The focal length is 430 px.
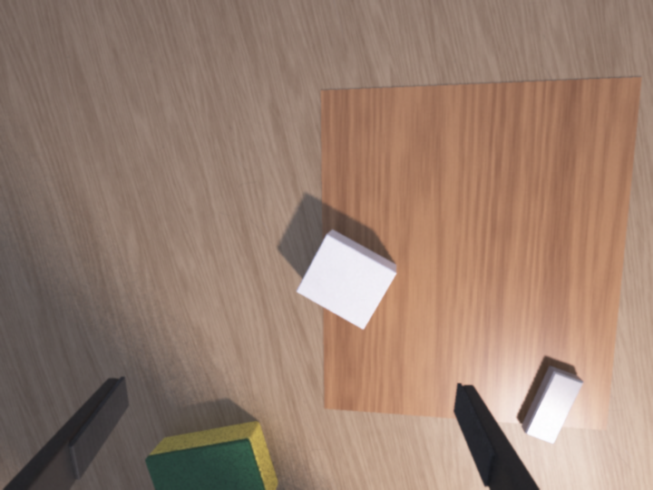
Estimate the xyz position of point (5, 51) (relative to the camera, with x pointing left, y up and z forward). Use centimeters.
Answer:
(29.3, 17.7, 39.1)

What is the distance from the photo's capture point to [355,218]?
0.364 m

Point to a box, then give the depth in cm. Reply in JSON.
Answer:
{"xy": [347, 279], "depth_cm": 33.9}

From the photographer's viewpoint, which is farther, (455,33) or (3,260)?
(3,260)

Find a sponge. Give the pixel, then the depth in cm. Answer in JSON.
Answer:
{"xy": [213, 460], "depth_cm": 38.4}

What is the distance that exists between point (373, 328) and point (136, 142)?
0.268m

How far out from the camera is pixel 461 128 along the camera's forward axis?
339 mm

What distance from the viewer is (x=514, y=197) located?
341 millimetres

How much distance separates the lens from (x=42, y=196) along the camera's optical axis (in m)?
0.408

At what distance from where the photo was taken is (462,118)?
33.8 centimetres

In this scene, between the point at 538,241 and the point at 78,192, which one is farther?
the point at 78,192

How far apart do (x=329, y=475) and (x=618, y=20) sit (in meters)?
0.446

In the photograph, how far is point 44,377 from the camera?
17.32 inches

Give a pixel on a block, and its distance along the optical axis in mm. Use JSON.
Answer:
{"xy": [551, 404], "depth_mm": 349}

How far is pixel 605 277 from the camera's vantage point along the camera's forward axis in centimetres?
34.0

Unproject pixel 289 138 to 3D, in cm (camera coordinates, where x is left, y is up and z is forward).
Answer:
(3.1, 9.0, 36.3)

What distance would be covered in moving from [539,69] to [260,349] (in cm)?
32.8

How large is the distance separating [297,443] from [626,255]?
1.069 feet

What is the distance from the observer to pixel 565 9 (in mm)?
316
